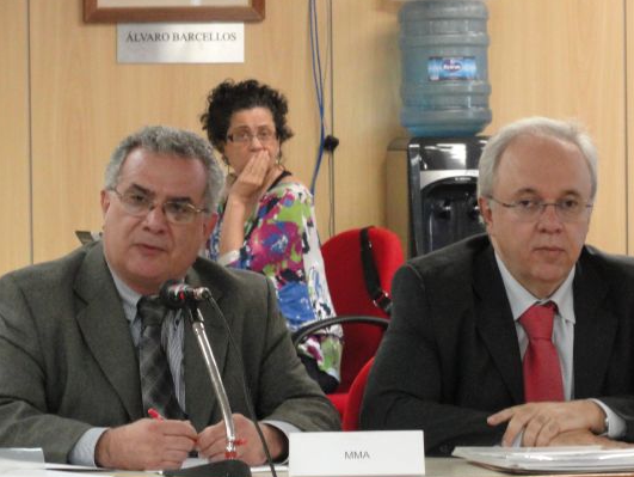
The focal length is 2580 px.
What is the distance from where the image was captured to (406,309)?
535 centimetres

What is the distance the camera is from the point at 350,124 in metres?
11.1

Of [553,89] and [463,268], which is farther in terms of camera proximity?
[553,89]

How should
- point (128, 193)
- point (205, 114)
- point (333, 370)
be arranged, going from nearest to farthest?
point (128, 193) → point (333, 370) → point (205, 114)

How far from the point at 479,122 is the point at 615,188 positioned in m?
0.79

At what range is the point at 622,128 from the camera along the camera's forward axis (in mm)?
11192

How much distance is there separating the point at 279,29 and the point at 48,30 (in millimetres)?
984

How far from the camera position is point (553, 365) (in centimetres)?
525

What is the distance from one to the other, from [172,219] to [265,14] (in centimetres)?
579

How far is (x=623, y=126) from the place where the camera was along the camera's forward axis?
36.7ft

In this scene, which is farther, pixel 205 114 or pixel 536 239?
pixel 205 114

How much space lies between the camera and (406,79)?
10930mm

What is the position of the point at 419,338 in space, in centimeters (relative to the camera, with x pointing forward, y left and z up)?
(528, -21, -21)

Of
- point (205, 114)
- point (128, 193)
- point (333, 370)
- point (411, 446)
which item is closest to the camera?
point (411, 446)

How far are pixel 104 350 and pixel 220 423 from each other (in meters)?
0.59

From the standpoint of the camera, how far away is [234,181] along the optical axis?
29.9 feet

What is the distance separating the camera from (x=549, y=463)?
4.06 m

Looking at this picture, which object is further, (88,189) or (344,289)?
(88,189)

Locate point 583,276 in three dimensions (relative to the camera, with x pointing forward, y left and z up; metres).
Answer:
(5.50, -0.57, -0.08)

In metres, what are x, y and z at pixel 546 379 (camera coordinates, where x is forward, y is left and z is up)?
(5.24, -0.47, -0.29)

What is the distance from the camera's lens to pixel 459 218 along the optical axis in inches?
405

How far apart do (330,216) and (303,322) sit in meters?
2.97

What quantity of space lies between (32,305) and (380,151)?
19.8 feet
